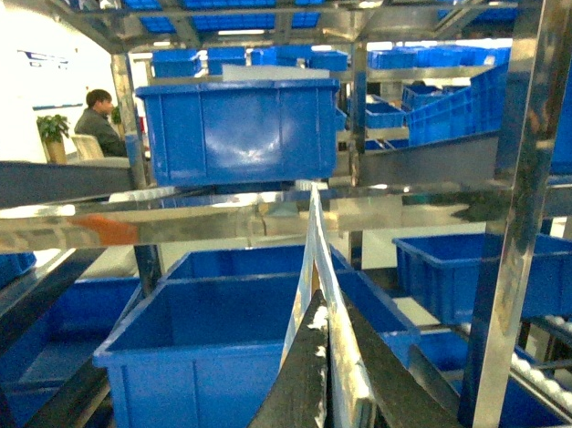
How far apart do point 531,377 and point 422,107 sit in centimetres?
66.8

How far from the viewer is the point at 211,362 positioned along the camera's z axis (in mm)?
510

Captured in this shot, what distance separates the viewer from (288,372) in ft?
0.22

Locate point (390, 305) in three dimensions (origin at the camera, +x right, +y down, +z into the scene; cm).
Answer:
(17.9, 15.8, 62.4)

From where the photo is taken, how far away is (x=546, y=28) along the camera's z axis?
0.33m

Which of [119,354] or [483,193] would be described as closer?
[483,193]

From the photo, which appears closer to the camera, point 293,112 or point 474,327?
point 474,327

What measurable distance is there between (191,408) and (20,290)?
36.9 centimetres

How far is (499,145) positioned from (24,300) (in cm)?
72.5

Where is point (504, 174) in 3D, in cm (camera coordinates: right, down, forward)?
(23.3, -4.2, 38.6)

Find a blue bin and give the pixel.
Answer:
(222, 331)

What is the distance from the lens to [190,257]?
1.15 m

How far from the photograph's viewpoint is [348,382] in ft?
0.22

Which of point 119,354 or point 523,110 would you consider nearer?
point 523,110

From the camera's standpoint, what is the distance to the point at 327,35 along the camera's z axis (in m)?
0.97

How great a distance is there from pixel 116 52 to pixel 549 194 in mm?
1001

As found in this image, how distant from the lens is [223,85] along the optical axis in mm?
618

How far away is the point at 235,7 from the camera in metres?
0.78
